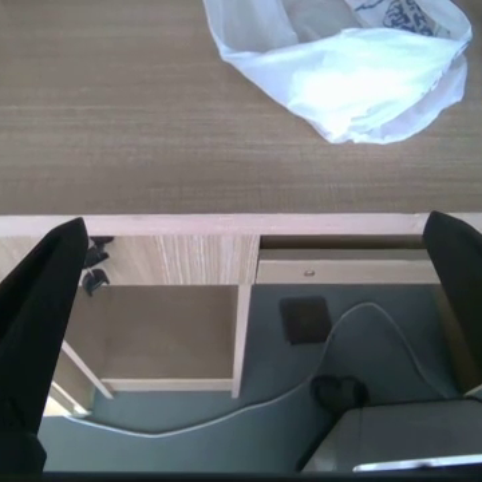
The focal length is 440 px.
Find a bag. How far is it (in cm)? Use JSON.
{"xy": [354, 60], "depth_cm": 34.9}
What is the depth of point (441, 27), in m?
0.400
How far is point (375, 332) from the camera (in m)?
1.037
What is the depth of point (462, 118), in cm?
42.6
